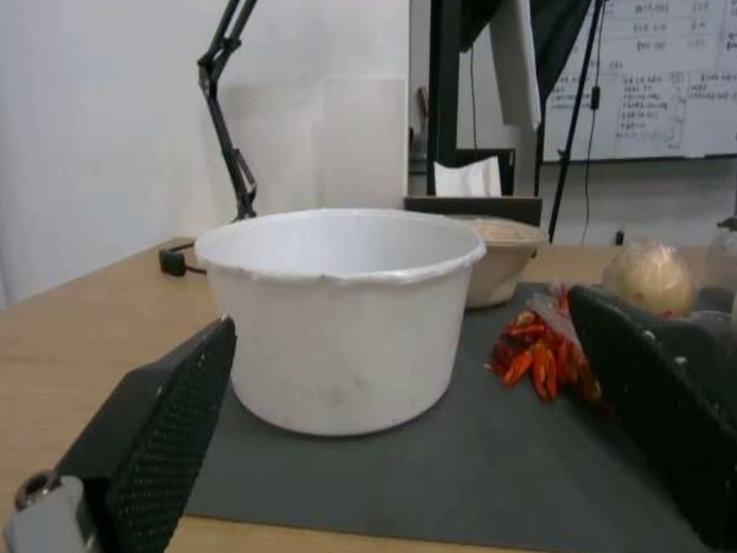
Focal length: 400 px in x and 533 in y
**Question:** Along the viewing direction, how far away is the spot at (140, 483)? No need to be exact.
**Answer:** 7 centimeters.

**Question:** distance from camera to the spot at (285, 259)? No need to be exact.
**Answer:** 41 centimeters.

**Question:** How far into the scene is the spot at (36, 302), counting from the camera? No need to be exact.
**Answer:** 51 centimeters.

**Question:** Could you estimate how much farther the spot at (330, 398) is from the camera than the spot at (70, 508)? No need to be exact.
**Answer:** 19 centimeters.

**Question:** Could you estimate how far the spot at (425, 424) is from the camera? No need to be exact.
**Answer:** 29 centimeters.

